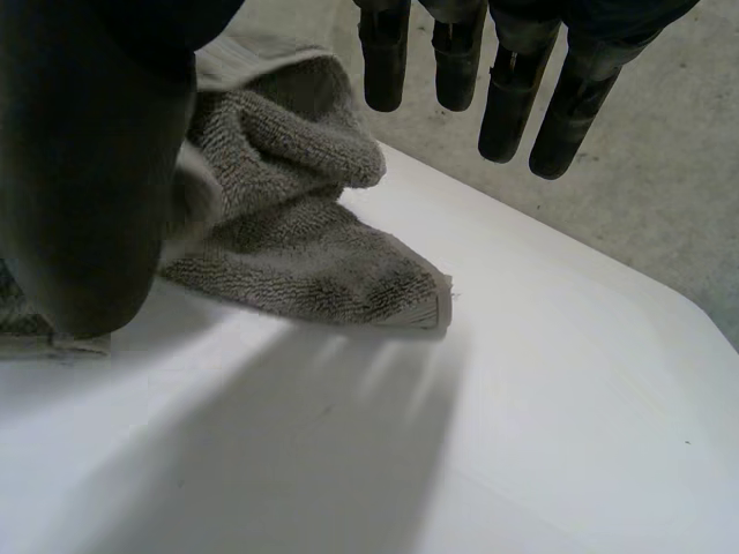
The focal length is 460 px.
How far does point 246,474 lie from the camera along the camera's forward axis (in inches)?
5.99

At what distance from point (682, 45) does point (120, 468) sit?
69.7cm

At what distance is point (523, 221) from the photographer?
63.1cm

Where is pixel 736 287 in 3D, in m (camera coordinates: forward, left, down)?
(0.617, -0.508, 0.020)

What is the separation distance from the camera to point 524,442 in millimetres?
222

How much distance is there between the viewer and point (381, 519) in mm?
157

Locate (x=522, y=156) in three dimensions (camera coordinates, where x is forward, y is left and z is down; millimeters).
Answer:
(644, -223, -166)

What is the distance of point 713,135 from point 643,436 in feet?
1.585

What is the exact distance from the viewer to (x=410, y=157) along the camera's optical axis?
68.7 centimetres

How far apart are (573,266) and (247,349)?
45.2 cm

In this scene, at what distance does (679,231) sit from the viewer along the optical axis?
0.615 meters

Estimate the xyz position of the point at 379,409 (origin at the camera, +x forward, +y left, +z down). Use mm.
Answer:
(202, -6, 60)

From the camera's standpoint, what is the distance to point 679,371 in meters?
0.385

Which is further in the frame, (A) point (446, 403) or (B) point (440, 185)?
(B) point (440, 185)

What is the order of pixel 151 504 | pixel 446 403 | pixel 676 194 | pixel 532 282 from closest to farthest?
1. pixel 151 504
2. pixel 446 403
3. pixel 532 282
4. pixel 676 194

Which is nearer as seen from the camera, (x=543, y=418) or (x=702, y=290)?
(x=543, y=418)

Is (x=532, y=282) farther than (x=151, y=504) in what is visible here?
Yes

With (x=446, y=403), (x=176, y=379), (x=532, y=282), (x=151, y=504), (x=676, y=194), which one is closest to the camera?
(x=151, y=504)

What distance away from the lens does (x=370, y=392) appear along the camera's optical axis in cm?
20.8

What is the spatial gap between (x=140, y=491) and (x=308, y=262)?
5.65 inches

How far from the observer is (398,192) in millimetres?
519

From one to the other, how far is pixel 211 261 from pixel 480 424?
154mm

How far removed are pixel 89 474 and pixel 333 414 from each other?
8.8 centimetres
